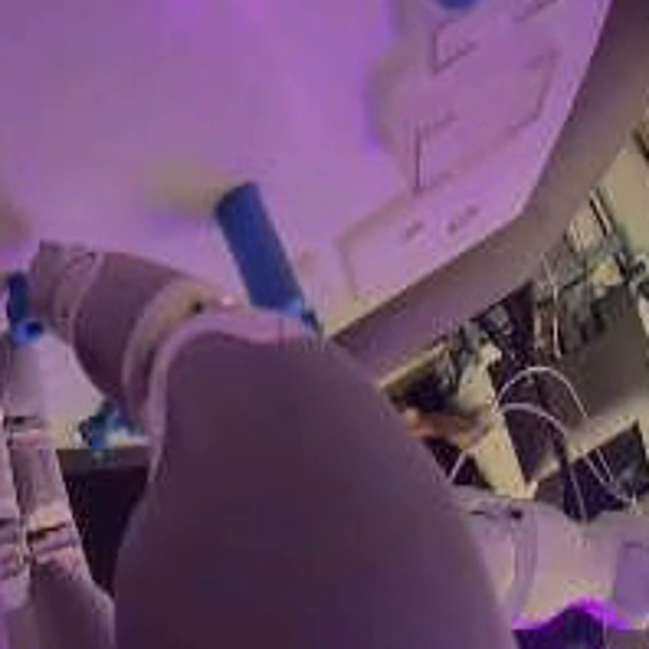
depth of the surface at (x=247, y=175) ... 15.1 centimeters.
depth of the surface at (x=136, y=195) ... 12.1 centimeters.
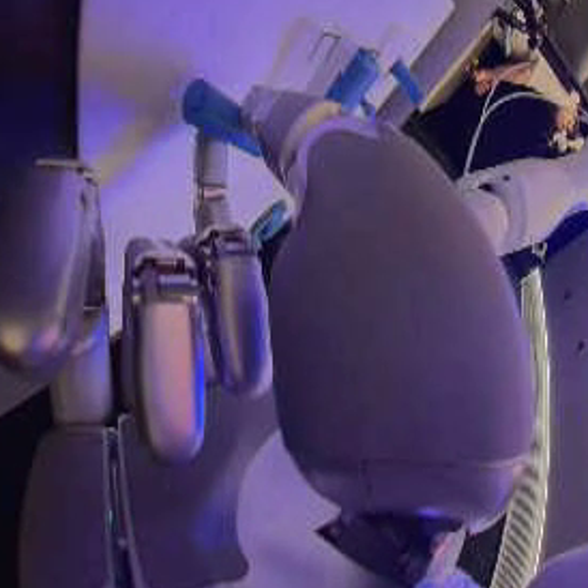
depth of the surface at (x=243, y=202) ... 26.6 centimeters.
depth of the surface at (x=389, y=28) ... 18.2 centimeters.
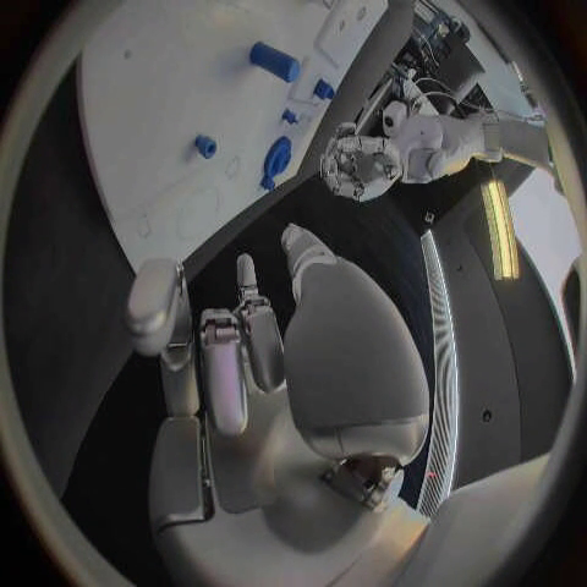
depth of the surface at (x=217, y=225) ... 22.3 centimeters.
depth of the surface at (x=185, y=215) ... 14.7 centimeters.
